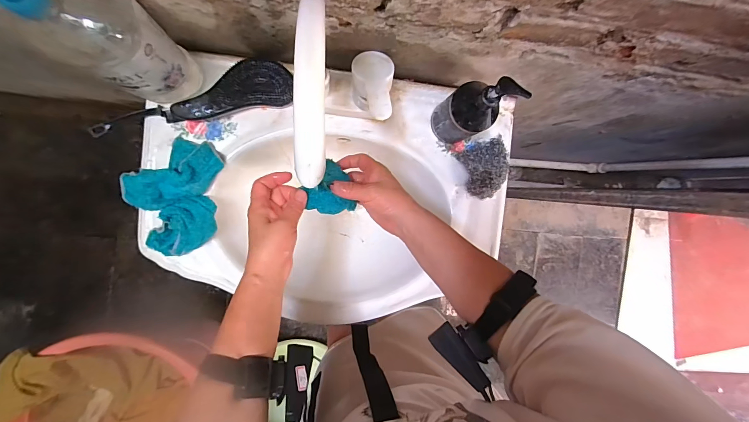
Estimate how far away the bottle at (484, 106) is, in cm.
46.4
